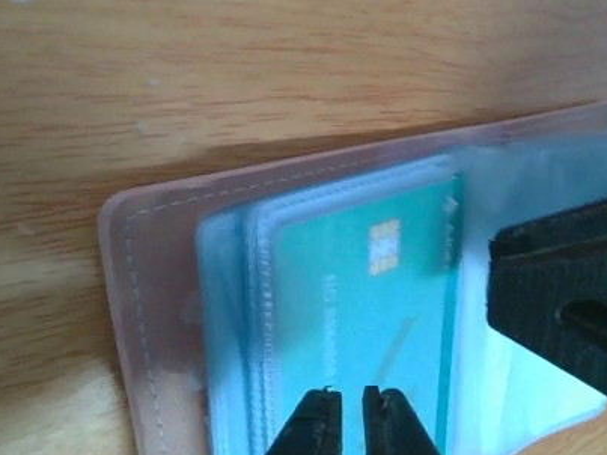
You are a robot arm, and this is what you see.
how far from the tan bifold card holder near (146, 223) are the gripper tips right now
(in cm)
4.8 cm.
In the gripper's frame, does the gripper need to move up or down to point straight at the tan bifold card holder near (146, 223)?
Up.
